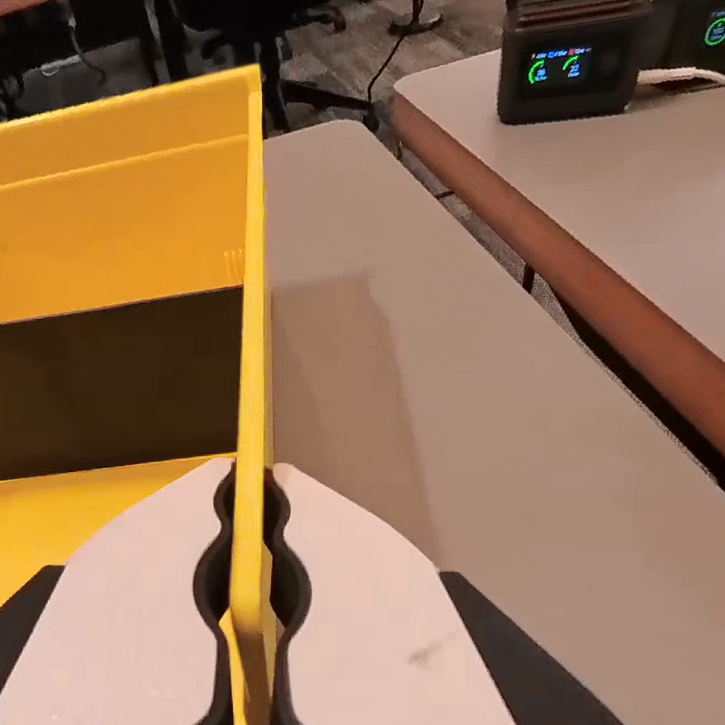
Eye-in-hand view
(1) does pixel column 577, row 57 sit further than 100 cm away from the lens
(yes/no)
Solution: no
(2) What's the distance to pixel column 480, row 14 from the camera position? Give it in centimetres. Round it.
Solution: 342
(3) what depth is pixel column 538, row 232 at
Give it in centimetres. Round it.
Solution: 37
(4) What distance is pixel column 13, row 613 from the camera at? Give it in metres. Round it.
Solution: 0.07
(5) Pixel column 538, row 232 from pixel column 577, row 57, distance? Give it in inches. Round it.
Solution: 5
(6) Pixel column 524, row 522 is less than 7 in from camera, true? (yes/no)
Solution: no
